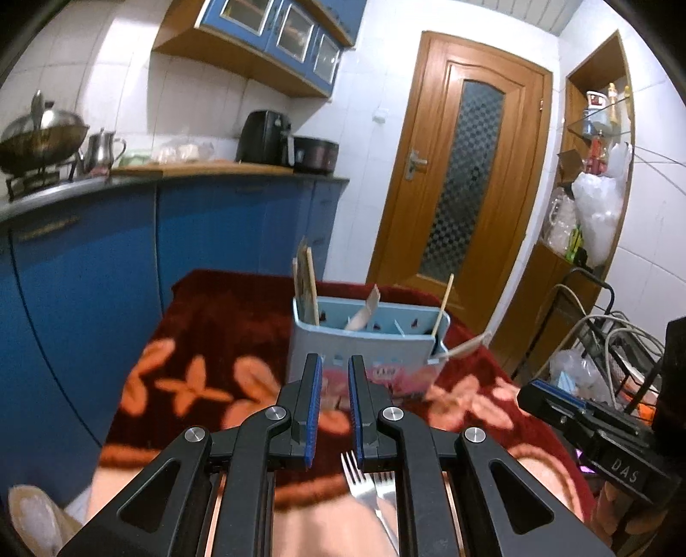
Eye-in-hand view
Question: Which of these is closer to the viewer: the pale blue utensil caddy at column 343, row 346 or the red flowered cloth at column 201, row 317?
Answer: The pale blue utensil caddy is nearer.

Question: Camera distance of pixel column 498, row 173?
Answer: It's 118.6 centimetres away.

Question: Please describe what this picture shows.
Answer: A two-fingered gripper is held before a cloth-covered surface with forks and a utensil holder on it, in a tiled kitchen with a wooden door at the back.

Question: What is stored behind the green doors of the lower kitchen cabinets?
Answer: The cabinet doors are blue, not green.

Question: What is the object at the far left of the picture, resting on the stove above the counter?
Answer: It is a round cooking pan with a lid.

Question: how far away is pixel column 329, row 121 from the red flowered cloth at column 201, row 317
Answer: Estimated: 154.1 centimetres.

